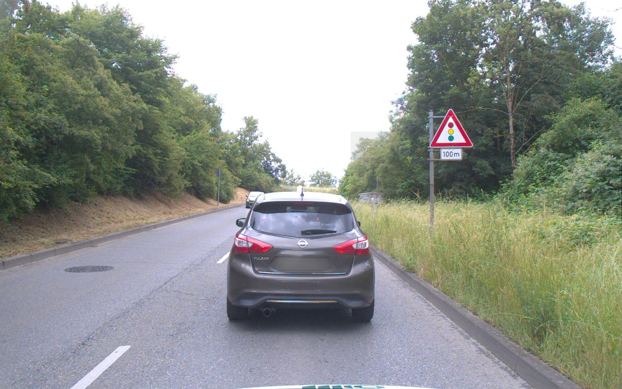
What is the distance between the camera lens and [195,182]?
117 ft

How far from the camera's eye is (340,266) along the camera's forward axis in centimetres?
580

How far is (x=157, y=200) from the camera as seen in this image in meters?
29.8

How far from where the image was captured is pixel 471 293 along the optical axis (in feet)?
22.0

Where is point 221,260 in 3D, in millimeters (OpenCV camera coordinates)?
(-2095, 1467, 11602)

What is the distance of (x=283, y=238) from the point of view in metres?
5.87

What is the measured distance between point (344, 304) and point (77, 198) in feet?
54.3

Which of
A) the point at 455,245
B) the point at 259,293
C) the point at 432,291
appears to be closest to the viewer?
the point at 259,293

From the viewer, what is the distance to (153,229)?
18945 mm

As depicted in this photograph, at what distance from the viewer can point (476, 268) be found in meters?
7.02

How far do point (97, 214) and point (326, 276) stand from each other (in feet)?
53.0

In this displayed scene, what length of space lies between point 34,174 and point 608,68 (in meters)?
33.5

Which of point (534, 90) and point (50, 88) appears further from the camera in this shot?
point (534, 90)

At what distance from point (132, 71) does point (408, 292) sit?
1940 centimetres

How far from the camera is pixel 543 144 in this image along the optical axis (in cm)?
2343

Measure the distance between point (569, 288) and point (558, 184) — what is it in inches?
667

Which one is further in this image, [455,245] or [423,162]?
[423,162]

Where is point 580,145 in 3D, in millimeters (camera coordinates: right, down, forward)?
(11095, -1853, 21949)

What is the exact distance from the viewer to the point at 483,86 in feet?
99.7

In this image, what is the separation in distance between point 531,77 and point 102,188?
76.3 ft

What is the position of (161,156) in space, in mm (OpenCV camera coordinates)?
(-8099, -1768, 27434)

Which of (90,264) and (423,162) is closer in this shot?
(90,264)

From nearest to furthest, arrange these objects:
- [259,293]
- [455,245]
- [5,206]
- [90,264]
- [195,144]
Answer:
[259,293] → [455,245] → [90,264] → [5,206] → [195,144]
